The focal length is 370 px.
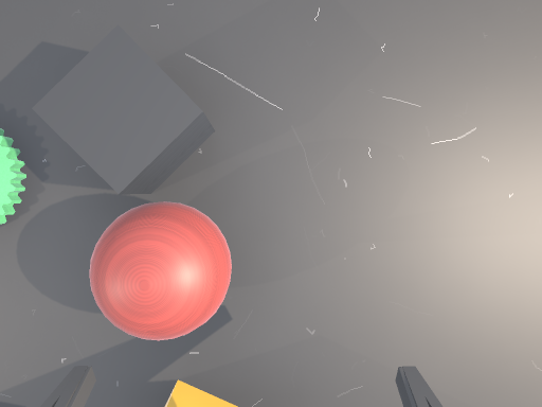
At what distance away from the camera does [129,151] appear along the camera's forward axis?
0.14m

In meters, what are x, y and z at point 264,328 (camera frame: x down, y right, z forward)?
(0.063, -0.003, 0.189)

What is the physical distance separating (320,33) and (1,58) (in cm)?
15.5

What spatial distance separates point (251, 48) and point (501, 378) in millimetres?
214

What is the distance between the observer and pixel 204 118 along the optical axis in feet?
0.49

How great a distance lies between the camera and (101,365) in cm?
18.6

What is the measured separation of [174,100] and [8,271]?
4.89 inches

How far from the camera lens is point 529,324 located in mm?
195

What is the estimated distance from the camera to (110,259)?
13.3 cm

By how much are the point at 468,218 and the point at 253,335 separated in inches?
4.94

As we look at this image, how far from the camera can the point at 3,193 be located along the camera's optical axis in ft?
0.57

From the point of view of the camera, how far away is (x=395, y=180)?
190 mm

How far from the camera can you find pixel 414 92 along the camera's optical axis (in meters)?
0.19

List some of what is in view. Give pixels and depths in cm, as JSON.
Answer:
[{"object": "ball", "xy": [160, 270], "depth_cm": 13.0}]

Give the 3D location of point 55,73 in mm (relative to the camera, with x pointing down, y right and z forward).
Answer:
(-63, -104, 181)
